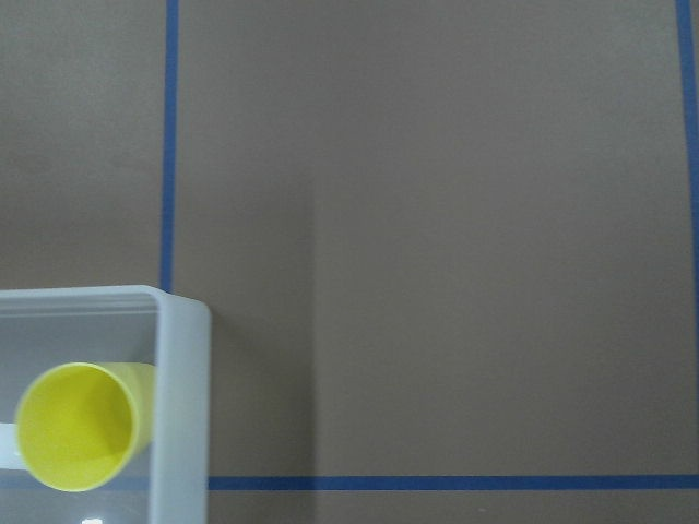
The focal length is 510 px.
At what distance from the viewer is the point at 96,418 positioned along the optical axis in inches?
14.55

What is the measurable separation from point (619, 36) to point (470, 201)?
17.1 cm

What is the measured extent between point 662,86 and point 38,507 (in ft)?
1.888

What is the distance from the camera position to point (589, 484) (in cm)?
36.3

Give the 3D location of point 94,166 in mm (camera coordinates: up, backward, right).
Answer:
(79, -406, -204)

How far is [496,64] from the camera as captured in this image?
1.284ft

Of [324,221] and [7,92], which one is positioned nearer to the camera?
[324,221]

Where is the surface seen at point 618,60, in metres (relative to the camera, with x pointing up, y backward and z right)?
(0.156, -0.385, 0.204)

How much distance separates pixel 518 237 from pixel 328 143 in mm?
161

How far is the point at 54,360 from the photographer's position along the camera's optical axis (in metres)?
0.396

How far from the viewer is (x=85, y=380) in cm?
34.8

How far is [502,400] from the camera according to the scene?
0.372 m

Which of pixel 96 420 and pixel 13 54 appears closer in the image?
pixel 96 420

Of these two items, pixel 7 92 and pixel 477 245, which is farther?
pixel 7 92

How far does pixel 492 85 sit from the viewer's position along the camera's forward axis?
0.390 metres

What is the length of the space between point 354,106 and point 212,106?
113 millimetres

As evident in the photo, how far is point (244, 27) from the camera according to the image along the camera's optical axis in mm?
407

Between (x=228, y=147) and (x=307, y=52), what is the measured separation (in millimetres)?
98

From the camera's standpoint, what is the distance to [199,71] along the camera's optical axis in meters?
0.406

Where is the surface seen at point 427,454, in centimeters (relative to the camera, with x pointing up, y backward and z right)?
(-13.9, -37.2, 5.7)

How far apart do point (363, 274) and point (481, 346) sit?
102 millimetres
